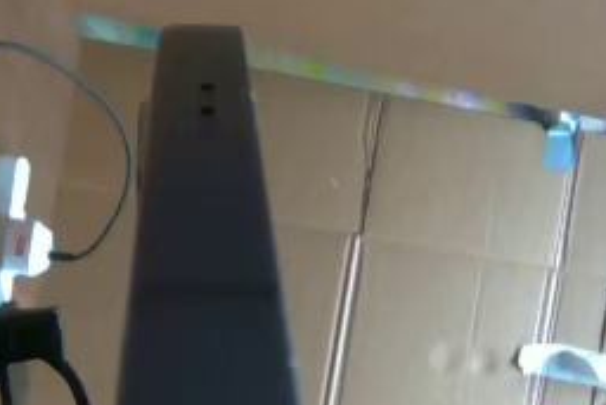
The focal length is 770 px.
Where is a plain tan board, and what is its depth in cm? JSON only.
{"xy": [467, 195], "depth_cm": 114.0}
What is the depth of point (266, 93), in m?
1.128
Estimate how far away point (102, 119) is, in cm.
111.9
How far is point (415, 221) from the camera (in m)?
1.137
